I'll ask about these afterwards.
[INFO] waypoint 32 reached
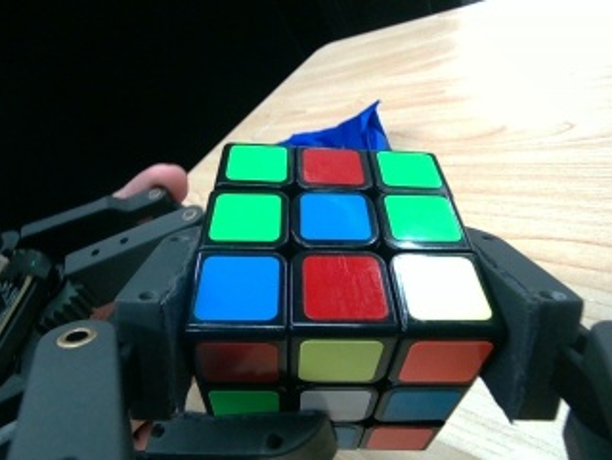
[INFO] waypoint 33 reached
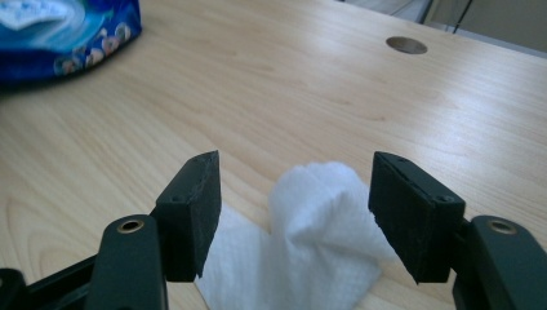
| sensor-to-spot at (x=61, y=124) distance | 21.0 cm |
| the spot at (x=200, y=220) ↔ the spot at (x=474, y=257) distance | 6.5 cm |
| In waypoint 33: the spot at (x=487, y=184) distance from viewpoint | 19.1 cm |
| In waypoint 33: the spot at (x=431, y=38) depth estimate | 36.2 cm |
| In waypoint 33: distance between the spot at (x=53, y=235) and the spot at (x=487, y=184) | 26.9 cm |
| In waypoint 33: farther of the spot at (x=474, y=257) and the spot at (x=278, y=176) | the spot at (x=278, y=176) |
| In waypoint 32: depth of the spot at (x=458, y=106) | 34.5 cm |
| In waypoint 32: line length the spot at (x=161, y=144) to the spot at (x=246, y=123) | 64.2 cm |
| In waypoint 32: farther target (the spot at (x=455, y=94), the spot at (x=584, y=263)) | the spot at (x=455, y=94) |
